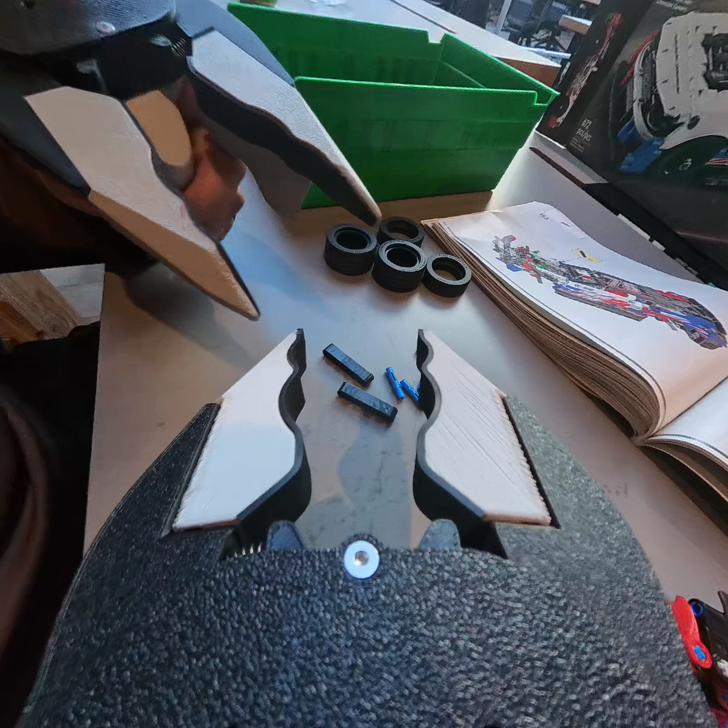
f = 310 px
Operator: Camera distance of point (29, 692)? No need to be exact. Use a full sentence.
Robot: The depth at point (29, 692) is 155 mm.
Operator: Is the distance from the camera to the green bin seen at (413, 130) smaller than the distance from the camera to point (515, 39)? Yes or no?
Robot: Yes
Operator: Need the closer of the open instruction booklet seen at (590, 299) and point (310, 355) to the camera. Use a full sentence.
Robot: Comparing how far the open instruction booklet seen at (590, 299) and point (310, 355) are from the camera, the nearer is point (310, 355).
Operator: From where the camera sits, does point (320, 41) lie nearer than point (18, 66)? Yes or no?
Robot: No
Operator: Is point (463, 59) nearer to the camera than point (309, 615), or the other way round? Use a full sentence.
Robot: Of point (309, 615) and point (463, 59), nearest the camera position is point (309, 615).
